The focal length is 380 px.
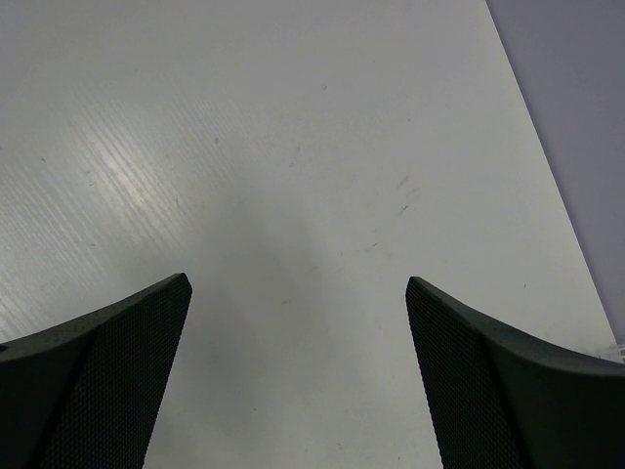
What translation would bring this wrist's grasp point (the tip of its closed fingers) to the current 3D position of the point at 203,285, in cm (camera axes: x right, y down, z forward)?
(-7.4, 1.8, 13.4)

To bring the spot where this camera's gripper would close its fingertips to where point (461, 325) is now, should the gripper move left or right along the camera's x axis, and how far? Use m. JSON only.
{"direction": "right", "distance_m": 0.043}

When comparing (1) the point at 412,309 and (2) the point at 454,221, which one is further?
(2) the point at 454,221

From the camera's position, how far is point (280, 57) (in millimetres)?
321

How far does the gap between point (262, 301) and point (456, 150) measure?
0.908ft

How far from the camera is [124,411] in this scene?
0.327 feet

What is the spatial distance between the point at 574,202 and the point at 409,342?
358 mm

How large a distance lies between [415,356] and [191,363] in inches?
8.82

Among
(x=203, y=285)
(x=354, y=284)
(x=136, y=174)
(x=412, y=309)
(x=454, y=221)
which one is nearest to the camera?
(x=412, y=309)

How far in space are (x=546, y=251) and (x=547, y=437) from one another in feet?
1.739

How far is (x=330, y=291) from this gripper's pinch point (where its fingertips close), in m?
0.193

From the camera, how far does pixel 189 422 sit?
0.900ft

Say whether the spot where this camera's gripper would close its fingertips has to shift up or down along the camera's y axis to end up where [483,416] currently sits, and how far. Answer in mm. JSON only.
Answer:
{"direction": "down", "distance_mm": 21}

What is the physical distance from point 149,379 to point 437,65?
421 millimetres

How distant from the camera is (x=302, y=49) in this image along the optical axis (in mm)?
331

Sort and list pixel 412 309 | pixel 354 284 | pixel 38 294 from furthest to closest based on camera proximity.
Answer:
1. pixel 354 284
2. pixel 38 294
3. pixel 412 309

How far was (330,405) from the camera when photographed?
0.336 metres

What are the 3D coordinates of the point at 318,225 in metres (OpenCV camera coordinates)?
(0.007, -0.010, 0.334)

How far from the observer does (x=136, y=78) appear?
0.264 meters

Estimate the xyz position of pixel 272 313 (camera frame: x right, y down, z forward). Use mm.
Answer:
(-31, 62, 310)

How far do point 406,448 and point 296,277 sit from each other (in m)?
0.214

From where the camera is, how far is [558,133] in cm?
50.5

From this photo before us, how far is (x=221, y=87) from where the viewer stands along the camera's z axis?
29.5cm

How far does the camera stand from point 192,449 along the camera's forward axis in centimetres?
27.5

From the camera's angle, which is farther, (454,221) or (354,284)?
(454,221)

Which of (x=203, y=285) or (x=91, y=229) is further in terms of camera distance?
(x=203, y=285)

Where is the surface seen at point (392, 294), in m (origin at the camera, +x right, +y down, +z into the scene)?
(0.079, 0.056, 0.374)
